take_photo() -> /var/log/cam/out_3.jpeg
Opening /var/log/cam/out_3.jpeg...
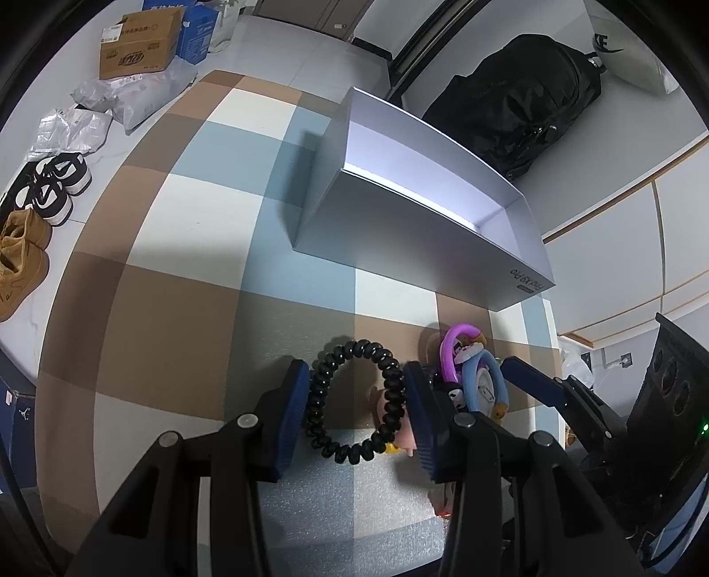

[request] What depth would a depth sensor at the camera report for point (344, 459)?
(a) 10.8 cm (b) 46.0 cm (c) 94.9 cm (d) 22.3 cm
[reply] (a) 10.8 cm
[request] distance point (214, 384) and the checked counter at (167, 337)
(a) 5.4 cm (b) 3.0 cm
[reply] (b) 3.0 cm
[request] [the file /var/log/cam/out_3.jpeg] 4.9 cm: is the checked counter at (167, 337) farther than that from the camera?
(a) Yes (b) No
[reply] (a) Yes
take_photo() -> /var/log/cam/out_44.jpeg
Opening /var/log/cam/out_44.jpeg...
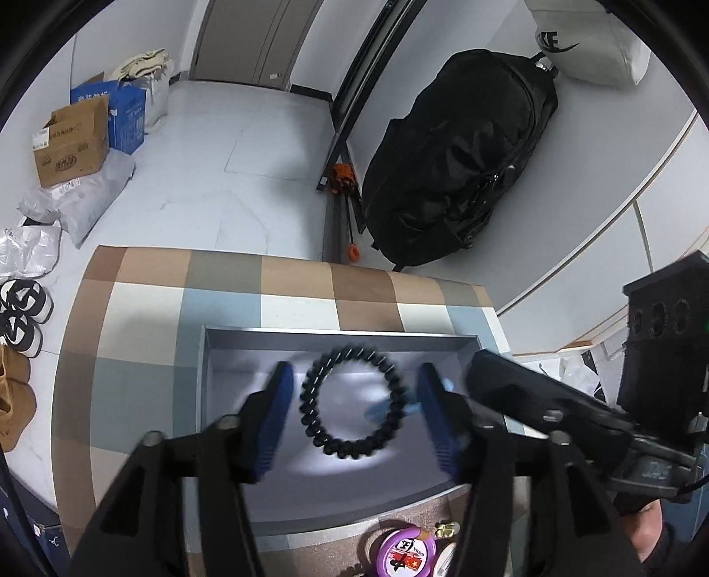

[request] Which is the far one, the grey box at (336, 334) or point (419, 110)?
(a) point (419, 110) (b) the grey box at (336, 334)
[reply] (a) point (419, 110)
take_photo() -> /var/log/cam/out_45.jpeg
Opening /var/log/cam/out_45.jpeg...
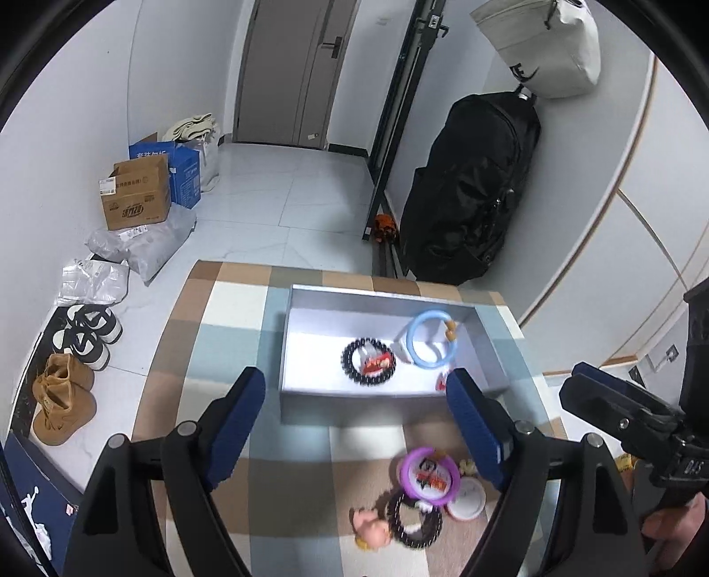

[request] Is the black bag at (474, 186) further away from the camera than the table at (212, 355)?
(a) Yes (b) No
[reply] (a) Yes
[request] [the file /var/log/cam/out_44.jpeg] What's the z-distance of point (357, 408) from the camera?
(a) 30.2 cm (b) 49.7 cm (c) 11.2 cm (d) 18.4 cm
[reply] (d) 18.4 cm
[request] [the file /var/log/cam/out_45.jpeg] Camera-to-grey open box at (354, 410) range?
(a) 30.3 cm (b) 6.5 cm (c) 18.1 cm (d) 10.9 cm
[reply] (c) 18.1 cm
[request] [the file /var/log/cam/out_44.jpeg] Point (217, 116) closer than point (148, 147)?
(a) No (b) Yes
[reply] (a) No
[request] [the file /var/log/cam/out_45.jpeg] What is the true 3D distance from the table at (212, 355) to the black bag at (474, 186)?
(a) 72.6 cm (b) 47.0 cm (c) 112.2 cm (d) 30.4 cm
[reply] (b) 47.0 cm
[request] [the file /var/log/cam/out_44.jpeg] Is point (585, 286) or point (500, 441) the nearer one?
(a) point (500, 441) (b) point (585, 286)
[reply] (a) point (500, 441)
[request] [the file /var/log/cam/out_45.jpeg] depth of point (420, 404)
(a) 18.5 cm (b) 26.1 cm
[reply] (a) 18.5 cm
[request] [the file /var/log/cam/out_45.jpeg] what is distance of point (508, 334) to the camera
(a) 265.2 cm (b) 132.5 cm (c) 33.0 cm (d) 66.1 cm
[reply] (c) 33.0 cm
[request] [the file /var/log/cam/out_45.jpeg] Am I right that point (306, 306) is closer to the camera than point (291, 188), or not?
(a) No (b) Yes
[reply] (b) Yes
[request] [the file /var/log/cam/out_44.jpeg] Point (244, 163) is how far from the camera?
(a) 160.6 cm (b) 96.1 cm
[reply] (b) 96.1 cm
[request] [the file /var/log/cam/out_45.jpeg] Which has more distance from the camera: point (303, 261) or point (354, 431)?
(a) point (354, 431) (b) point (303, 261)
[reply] (b) point (303, 261)
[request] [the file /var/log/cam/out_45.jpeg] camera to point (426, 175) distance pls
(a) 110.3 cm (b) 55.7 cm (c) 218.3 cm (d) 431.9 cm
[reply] (b) 55.7 cm
